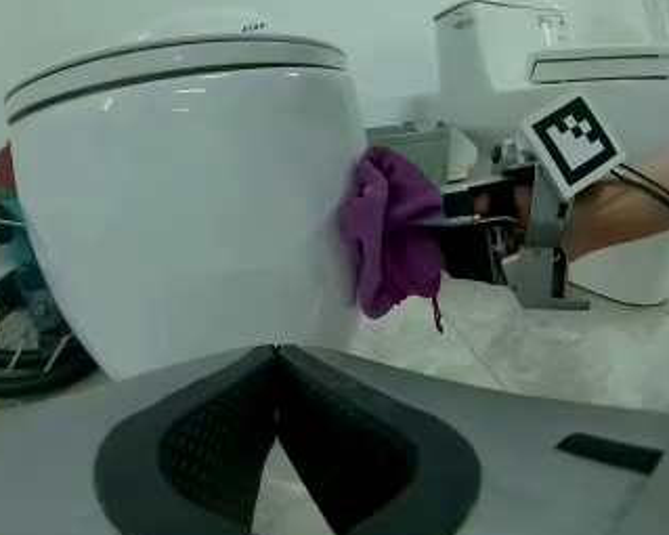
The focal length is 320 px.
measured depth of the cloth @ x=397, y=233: 10.7 inches
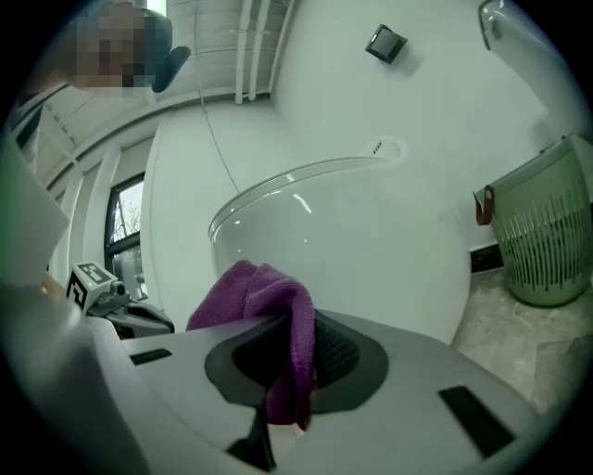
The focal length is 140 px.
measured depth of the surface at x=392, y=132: 21.0 inches
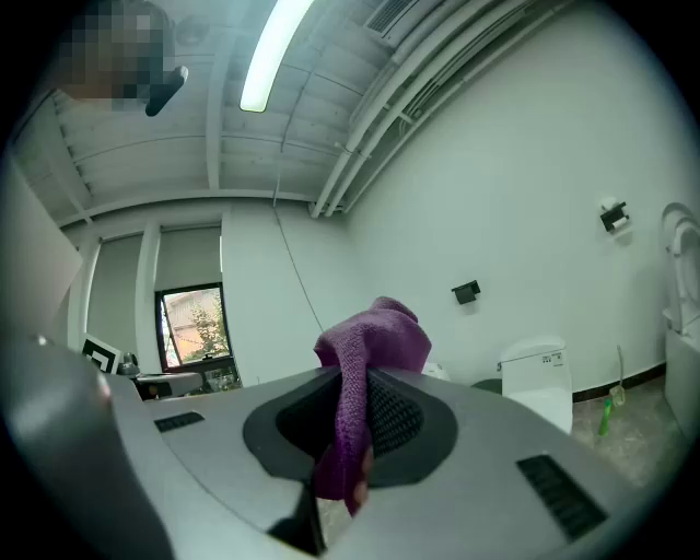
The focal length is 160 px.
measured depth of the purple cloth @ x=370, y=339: 4.3 inches
